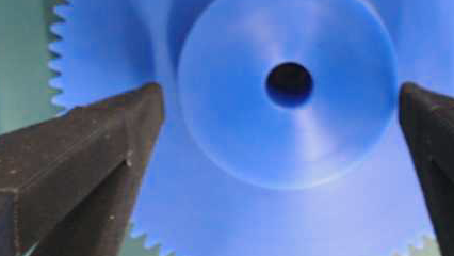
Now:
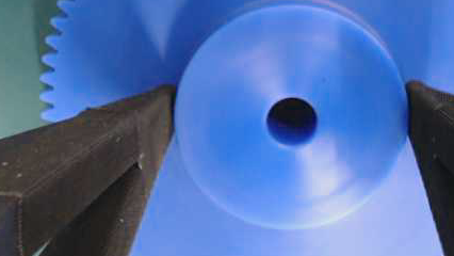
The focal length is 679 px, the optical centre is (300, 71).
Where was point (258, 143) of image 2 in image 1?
[256, 107]
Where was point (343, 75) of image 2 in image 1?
[336, 45]
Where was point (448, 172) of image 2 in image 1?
on the gripper
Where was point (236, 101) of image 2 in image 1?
[233, 70]
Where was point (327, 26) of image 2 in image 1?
out of view
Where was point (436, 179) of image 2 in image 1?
on the gripper
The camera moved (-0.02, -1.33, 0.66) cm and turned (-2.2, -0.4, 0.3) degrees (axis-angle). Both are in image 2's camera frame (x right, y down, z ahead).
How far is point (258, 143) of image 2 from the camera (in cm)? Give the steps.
In image 1: (256, 107)
Lens distortion: small
Without the rotation = (256, 107) rotated by (2.2, 0.4, -0.3) degrees = (261, 81)
Disparity in y = 81 - 143 = -62 px
Pixels from centre = 81 - 71 = 10 px
Depth = (focal length × move down - pixels from centre × move ahead) / disparity = (679 × (-1.33) - 10 × 0.66) / (-62) = (-903.07 - 6.6) / (-62) = -909.67 / (-62) = 14.7 cm
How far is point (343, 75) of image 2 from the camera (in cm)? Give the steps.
In image 1: (336, 45)
Lens distortion: small
Without the rotation = (336, 45) rotated by (2.2, 0.4, -0.3) degrees = (341, 19)
Disparity in y = 19 - 75 = -56 px
Pixels from centre = 19 - 71 = -52 px
Depth = (focal length × move down - pixels from centre × move ahead) / disparity = (679 × (-1.33) - (-52) × 0.66) / (-56) = (-903.07 - (-34.32)) / (-56) = -868.75 / (-56) = 15.5 cm
